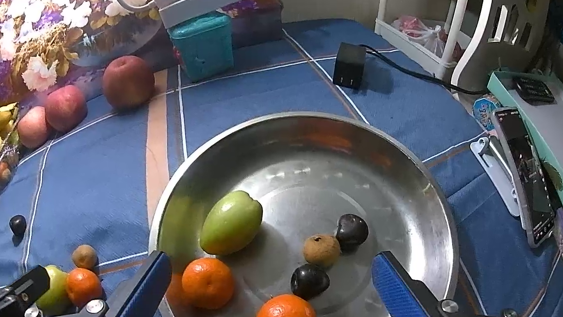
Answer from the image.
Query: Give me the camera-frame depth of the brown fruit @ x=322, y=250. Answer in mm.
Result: 168 mm
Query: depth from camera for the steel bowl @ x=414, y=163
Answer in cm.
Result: 19.3 cm
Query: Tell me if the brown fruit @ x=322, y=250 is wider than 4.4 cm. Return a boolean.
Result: false
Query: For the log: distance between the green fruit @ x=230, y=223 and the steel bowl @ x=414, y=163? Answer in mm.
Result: 160 mm
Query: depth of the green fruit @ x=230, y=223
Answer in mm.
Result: 172 mm
